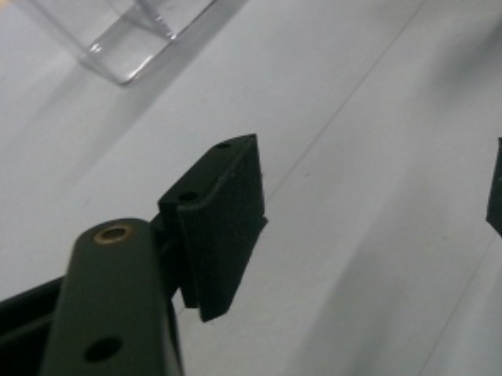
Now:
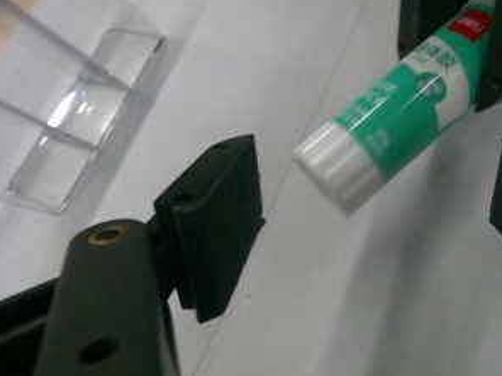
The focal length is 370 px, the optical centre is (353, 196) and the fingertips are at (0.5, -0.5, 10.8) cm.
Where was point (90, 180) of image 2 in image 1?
[163, 64]
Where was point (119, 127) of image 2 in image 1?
[199, 26]
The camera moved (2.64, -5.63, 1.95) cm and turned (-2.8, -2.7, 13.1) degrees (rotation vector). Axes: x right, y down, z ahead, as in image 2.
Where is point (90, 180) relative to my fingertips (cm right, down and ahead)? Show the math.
Same point in image 1: (163, 64)
Lens distortion: small
Without the rotation = (163, 64) rotated by (2.8, 2.7, -13.1) degrees = (155, 91)
Parallax in y = 91 - 180 = -89 px
Pixels from centre = 91 - 196 = -105 px
Depth = (focal length · move down - pixels from centre · move ahead) / parallax = (370 · (-5.63) - (-105) · 1.95) / (-89) = (-2083.1 - (-204.75)) / (-89) = -1878.35 / (-89) = 21.1 cm
Right of the camera = (x - centre x) · depth / focal length = (90 - 353) · 21.1 / 370 = -15.0 cm
Down from the camera = (y - centre y) · depth / focal length = (180 - 196) · 21.1 / 370 = -0.9 cm
From the fingertips = (right, down, depth) - fingertips = (-15.0, -0.9, 21.1) - (0.5, -0.5, 10.8) = (-15.5, -0.4, 10.3) cm
Would the fingertips close on that exact spot? no
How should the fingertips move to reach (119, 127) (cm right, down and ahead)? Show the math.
Same point in image 1: (199, 26)
Lens distortion: small
Without the rotation = (199, 26) rotated by (2.8, 2.7, -13.1) degrees = (180, 45)
Parallax in y = 45 - 127 = -82 px
Pixels from centre = 45 - 196 = -151 px
Depth = (focal length · move down - pixels from centre · move ahead) / parallax = (370 · (-5.63) - (-151) · 1.95) / (-82) = (-2083.1 - (-294.45)) / (-82) = -1788.65 / (-82) = 21.8 cm
Right of the camera = (x - centre x) · depth / focal length = (119 - 353) · 21.8 / 370 = -13.8 cm
Down from the camera = (y - centre y) · depth / focal length = (127 - 196) · 21.8 / 370 = -4.1 cm
From the fingertips = (right, down, depth) - fingertips = (-13.8, -4.1, 21.8) - (0.5, -0.5, 10.8) = (-14.3, -3.6, 11.0) cm
Would the fingertips close on that exact spot? no
